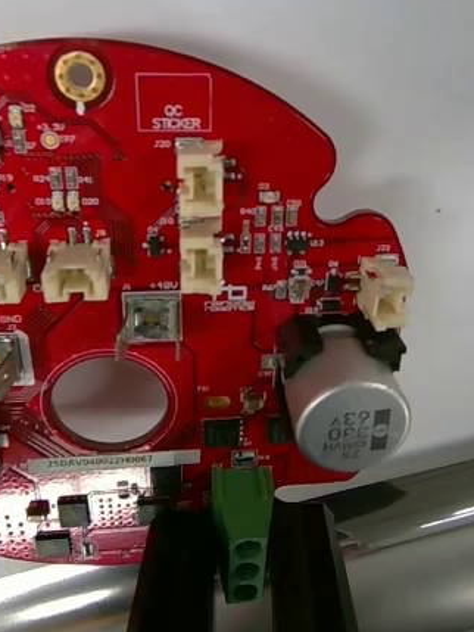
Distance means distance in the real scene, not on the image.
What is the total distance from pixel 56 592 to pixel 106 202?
0.355 feet

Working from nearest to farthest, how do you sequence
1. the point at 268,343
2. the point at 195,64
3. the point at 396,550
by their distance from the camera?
the point at 195,64 < the point at 268,343 < the point at 396,550

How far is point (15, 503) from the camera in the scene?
0.345ft

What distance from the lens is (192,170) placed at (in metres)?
0.071

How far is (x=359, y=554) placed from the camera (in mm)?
143

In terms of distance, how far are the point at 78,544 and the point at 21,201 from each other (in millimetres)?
68

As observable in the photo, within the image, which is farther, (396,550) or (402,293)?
(396,550)

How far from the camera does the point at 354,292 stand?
0.293 feet

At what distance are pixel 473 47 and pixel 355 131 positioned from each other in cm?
2.1

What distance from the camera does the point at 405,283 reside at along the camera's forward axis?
82mm

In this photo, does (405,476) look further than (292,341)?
Yes

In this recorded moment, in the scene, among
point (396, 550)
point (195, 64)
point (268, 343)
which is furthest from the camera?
point (396, 550)

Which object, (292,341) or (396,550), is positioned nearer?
(292,341)

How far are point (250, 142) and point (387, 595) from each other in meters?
0.113

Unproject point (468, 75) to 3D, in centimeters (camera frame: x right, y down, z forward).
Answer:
(3.6, -3.7, 8.5)

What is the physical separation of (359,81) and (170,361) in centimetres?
5.2

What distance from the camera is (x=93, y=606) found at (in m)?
0.144

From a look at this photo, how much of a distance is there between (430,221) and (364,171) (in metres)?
0.017

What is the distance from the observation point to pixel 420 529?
0.470ft

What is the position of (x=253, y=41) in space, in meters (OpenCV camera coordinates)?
(0.002, -0.039, 0.079)

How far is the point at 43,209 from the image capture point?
0.248 feet

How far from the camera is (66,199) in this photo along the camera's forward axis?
0.075 m

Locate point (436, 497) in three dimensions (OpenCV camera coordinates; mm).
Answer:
(48, 43, 143)
